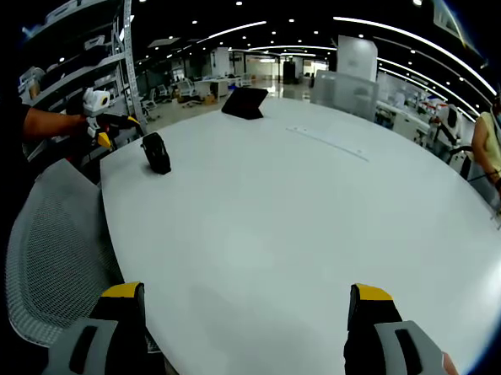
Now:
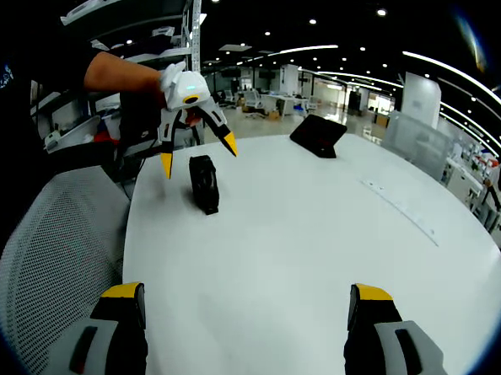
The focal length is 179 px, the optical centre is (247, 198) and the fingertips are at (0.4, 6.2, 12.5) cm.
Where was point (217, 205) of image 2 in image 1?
[169, 165]
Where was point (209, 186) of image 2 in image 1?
[161, 152]
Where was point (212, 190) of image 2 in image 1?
[164, 155]
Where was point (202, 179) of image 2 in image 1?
[155, 149]
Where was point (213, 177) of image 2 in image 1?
[163, 146]
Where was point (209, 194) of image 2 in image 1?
[162, 159]
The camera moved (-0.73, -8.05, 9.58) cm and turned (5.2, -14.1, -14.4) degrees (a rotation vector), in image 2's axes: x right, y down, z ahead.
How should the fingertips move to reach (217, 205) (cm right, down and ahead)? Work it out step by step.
Match in image 1: (169, 165)
Lens distortion: too large to triangulate
Depth by eye: about 32.1 cm
Right of the camera = (x - centre x) * depth / focal length = (217 - 247) * 32.1 / 179 = -5.4 cm
Down from the camera = (y - centre y) * depth / focal length = (205 - 198) * 32.1 / 179 = 1.3 cm
From the fingertips = (right, down, depth) - fingertips = (-5.4, 1.3, 32.1) - (0.4, 6.2, 12.5) = (-5.8, -4.9, 19.6) cm
Between the fingers? no
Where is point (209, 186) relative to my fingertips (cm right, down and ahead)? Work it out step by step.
Match in image 1: (161, 152)
Lens distortion: too large to triangulate
Depth by eye: about 30.8 cm
Right of the camera = (x - centre x) * depth / focal length = (209 - 247) * 30.8 / 179 = -6.5 cm
Down from the camera = (y - centre y) * depth / focal length = (186 - 198) * 30.8 / 179 = -2.1 cm
From the fingertips = (right, down, depth) - fingertips = (-6.5, -2.1, 30.8) - (0.4, 6.2, 12.5) = (-6.9, -8.3, 18.3) cm
Between the fingers? no
